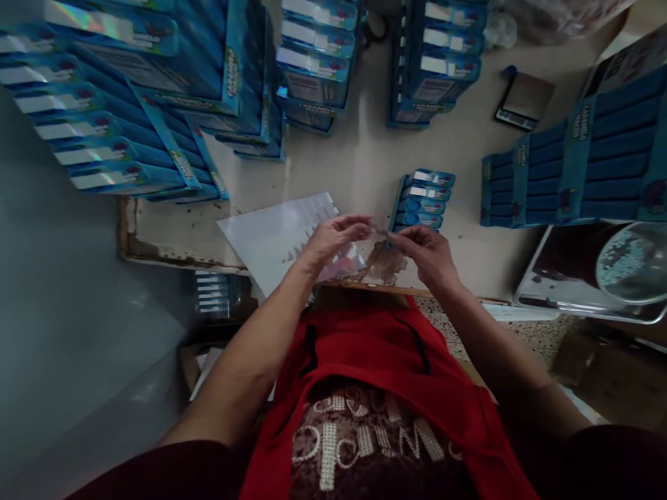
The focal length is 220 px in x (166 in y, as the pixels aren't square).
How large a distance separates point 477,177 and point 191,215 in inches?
26.01

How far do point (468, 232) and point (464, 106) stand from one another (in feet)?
1.195

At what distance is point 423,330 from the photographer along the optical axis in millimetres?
552

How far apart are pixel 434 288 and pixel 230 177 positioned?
1.611ft

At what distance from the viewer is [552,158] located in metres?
0.299

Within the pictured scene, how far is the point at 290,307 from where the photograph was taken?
0.352 m

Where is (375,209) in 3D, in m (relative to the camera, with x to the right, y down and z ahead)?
(0.098, -0.126, 0.498)

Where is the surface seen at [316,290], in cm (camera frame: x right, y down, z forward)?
(-6.6, 23.2, 97.3)

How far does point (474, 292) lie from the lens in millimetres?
548

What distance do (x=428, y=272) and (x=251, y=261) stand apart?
40.7 cm

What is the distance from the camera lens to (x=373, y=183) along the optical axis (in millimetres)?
483

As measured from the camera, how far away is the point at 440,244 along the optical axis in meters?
0.298

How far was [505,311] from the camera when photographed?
1.124 metres

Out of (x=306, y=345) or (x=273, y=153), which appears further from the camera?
(x=306, y=345)

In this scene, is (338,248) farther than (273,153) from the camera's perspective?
No

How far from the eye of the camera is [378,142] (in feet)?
1.495

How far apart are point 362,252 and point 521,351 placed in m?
0.374

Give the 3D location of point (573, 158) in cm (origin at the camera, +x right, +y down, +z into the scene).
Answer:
(34.1, -17.5, 25.0)

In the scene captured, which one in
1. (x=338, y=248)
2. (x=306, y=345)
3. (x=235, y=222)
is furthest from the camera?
(x=235, y=222)

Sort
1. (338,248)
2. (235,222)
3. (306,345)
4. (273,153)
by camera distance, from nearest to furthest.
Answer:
(338,248) < (273,153) < (306,345) < (235,222)

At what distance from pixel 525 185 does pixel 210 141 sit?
0.616 m

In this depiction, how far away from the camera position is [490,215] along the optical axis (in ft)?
1.506
